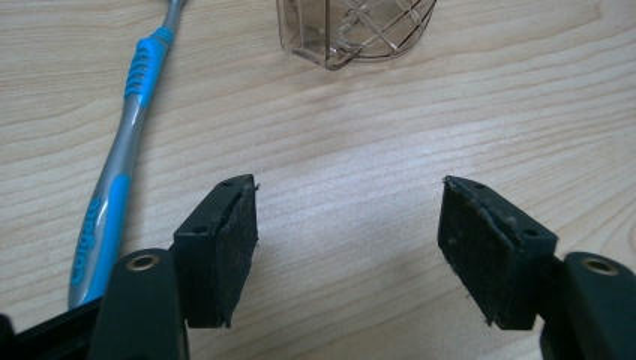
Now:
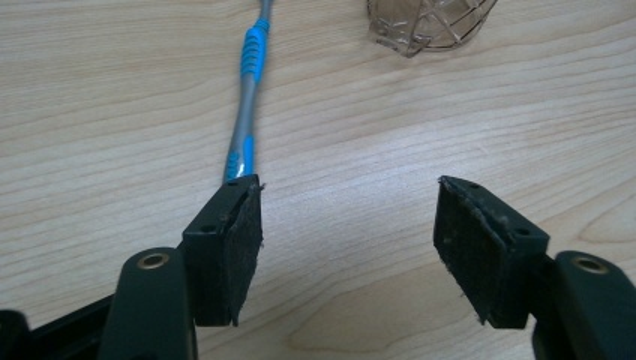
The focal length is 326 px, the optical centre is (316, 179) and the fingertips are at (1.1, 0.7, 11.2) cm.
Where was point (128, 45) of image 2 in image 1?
out of view
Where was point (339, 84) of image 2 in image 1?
[253, 104]
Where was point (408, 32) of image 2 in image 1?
[336, 39]
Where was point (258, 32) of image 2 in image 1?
[152, 44]
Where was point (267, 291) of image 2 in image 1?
out of view
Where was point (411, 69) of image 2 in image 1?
[341, 83]
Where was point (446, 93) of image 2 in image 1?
[381, 111]
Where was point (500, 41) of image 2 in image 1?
[446, 48]
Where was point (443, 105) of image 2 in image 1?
[376, 126]
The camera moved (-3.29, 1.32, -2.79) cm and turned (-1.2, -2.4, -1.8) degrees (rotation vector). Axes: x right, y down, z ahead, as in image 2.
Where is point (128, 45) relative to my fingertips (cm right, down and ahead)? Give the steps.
In image 1: out of view, so can't triangulate
Depth by eye ≈ 17.6 cm
Right of the camera ≈ -10.3 cm
Down from the camera ≈ -7.3 cm
Offset = (right, down, depth) − fingertips = (-10.3, -7.3, 17.6) − (1.1, 0.7, 11.2) = (-11.4, -8.0, 6.4) cm
Would the fingertips close on that exact spot? no
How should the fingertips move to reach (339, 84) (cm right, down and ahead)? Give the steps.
In image 1: (253, 104)
Lens distortion: small
With the camera's turn undone = (253, 104) rotated by (1.2, 2.4, 1.8) degrees = (269, 96)
Disparity in x = 269 − 339 = -70 px
Pixels from centre = 269 − 316 = -47 px
Depth = (focal length × move right − pixels from centre × move ahead) ÷ disparity = (326 × (-3.29) − (-47) × (-2.79)) ÷ (-70) = (-1072.54 − 131.13) ÷ (-70) = -1203.67 ÷ (-70) = 17.2 cm
Right of the camera = (x − centre x) × depth ÷ focal length = (339 − 316) × 17.2 ÷ 326 = 1.2 cm
Down from the camera = (y − centre y) × depth ÷ focal length = (84 − 179) × 17.2 ÷ 326 = -5.0 cm
Offset = (right, down, depth) − fingertips = (1.2, -5.0, 17.2) − (1.1, 0.7, 11.2) = (0.1, -5.7, 6.0) cm
Would the fingertips close on that exact spot? no
